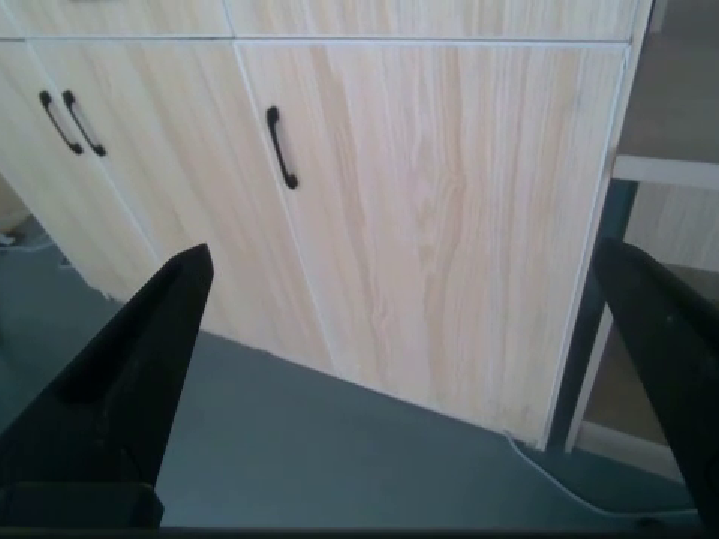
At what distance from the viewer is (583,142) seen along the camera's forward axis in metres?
0.493

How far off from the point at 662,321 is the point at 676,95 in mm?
566

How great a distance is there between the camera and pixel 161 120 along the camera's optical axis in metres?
0.726

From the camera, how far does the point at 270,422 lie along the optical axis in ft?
3.412

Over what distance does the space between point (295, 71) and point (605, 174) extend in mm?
355

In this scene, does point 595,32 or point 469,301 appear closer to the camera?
point 595,32

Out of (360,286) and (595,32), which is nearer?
(595,32)

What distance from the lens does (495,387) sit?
822 millimetres

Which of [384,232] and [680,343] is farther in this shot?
[384,232]

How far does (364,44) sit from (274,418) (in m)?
0.788

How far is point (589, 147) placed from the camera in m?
0.494

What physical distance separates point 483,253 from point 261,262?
1.308 ft

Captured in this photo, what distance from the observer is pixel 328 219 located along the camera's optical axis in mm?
712

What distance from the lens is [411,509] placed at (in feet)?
2.926

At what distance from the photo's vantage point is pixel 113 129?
2.590ft

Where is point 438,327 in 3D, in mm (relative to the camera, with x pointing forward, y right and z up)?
(777, 123, -91)

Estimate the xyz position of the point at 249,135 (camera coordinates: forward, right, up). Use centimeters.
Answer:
(67.0, -14.9, 18.1)

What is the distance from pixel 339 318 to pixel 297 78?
431 mm

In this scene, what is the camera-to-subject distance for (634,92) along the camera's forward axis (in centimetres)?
55.9

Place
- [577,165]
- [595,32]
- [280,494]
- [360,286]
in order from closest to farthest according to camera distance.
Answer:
[595,32] < [577,165] < [360,286] < [280,494]

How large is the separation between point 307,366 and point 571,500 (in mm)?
558

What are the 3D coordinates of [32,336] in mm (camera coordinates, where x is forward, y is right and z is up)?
(1301, -873, -178)

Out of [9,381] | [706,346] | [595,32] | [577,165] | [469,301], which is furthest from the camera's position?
[9,381]
